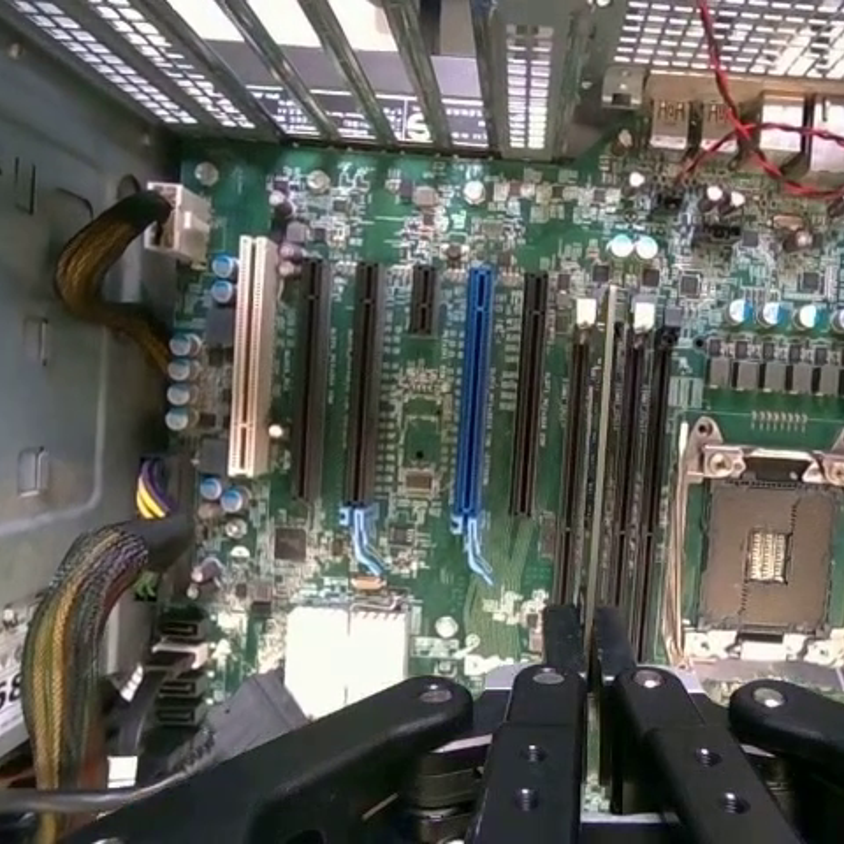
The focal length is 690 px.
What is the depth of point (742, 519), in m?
0.263
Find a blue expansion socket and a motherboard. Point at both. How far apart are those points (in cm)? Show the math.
Blue expansion socket: pixel (479, 299), depth ≈ 25.0 cm
Motherboard: pixel (479, 394), depth ≈ 25.2 cm
Offset across the image ≈ 3.4 cm
Depth offset = 25.2 − 25.0 = 0.2 cm
Distance = √(offset across the image² + depth offset²) = √(3.4² + 0.2²) = 3.4 cm
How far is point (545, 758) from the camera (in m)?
0.085
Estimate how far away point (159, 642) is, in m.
0.259
